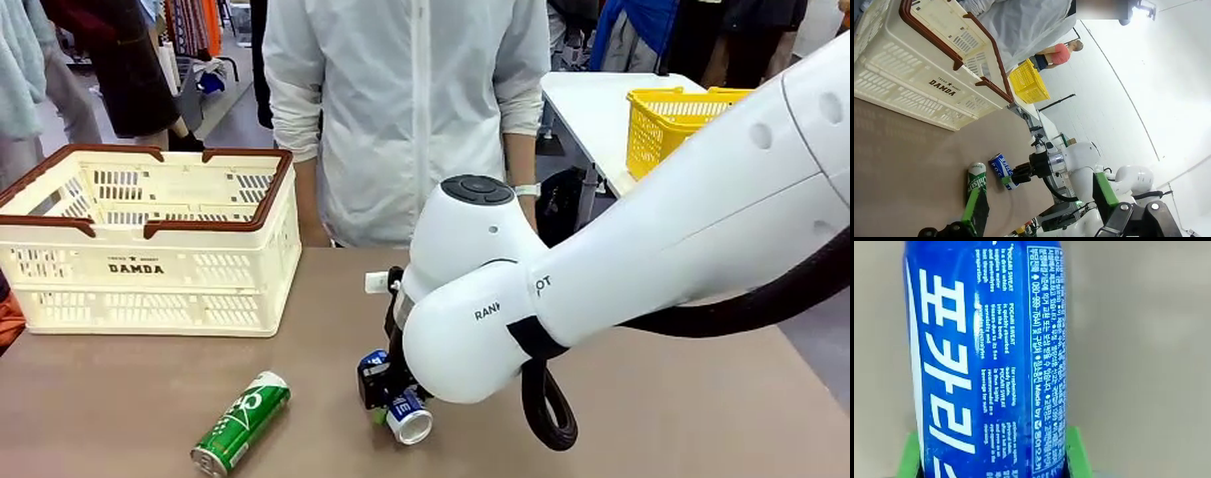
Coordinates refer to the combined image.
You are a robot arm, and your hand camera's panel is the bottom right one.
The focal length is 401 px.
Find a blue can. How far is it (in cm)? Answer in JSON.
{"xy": [987, 398], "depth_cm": 10.1}
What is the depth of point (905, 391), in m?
0.17
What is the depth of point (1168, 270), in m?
0.14
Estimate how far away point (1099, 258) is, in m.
0.14
